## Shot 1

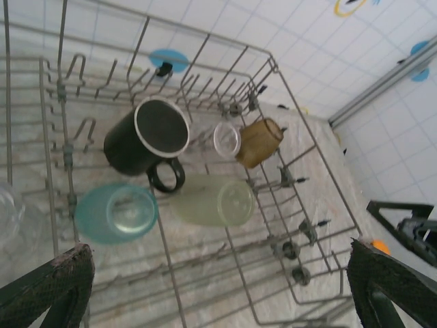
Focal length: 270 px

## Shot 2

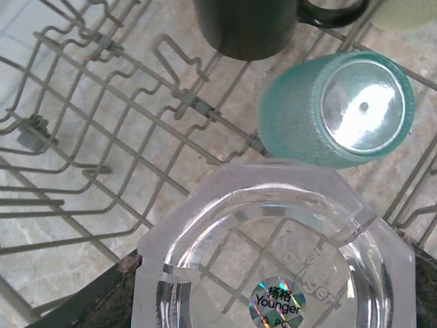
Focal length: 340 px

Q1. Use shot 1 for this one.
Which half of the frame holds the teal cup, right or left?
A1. left

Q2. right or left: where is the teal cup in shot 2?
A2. right

